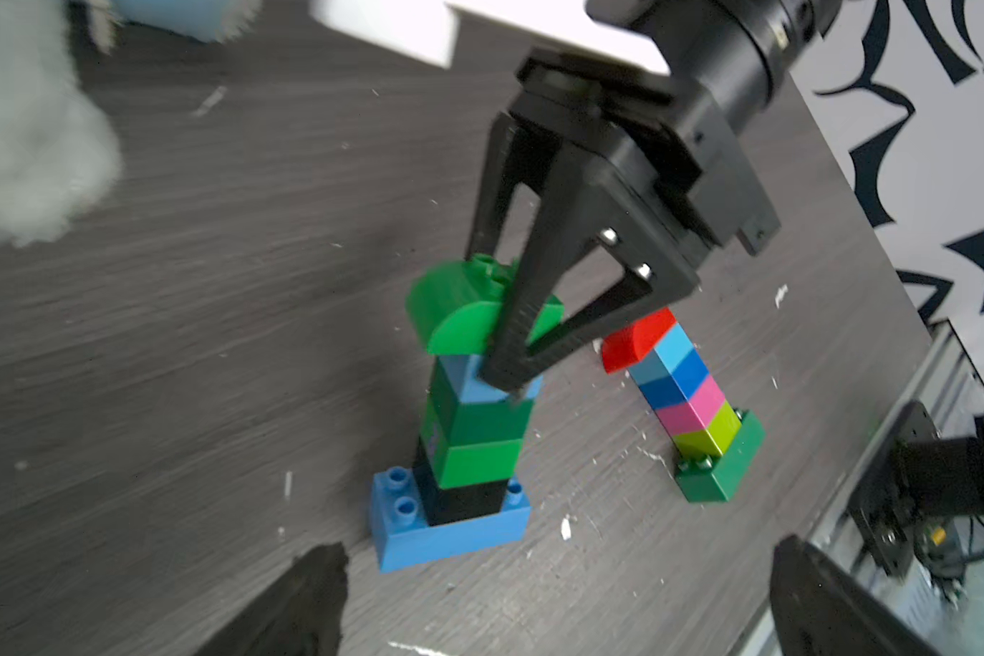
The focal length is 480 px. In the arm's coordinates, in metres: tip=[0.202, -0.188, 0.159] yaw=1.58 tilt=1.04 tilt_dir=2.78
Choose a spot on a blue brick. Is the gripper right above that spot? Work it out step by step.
Blue brick: pixel (410, 542)
Going straight down, the gripper lands at: (392, 564)
Gap right in the picture ≈ 0.004 m
Gap up in the picture ≈ 0.007 m
Picture right, in the arm's axes = (cos(yaw), sin(yaw)) = (cos(1.58), sin(1.58)) = (-0.009, 1.000)
Picture up, in the arm's axes = (-sin(yaw), cos(yaw)) = (-1.000, -0.009)
Move = gap right × picture right + gap up × picture up = 0.004 × (-0.009, 1.000) + 0.007 × (-1.000, -0.009) = (-0.007, 0.004) m
Goal = tip + move = (0.202, -0.188) + (-0.007, 0.004) = (0.195, -0.184) m
Distance to move = √((-0.007)² + 0.004²) = 0.008 m
Lined up (within 0.02 m)? 0.008 < 0.02, so yes
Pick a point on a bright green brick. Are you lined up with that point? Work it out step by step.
Bright green brick: pixel (701, 444)
Going straight down, the gripper lands at: (392, 564)
Gap right in the picture ≈ 0.186 m
Gap up in the picture ≈ 0.062 m
Picture right, in the arm's axes = (cos(yaw), sin(yaw)) = (cos(1.58), sin(1.58)) = (-0.009, 1.000)
Picture up, in the arm's axes = (-sin(yaw), cos(yaw)) = (-1.000, -0.009)
Move = gap right × picture right + gap up × picture up = 0.186 × (-0.009, 1.000) + 0.062 × (-1.000, -0.009) = (-0.064, 0.185) m
Goal = tip + move = (0.202, -0.188) + (-0.064, 0.185) = (0.138, -0.003) m
Distance to move = √((-0.064)² + 0.185²) = 0.196 m
Lined up (within 0.02 m)? 0.196 ≥ 0.02, so no
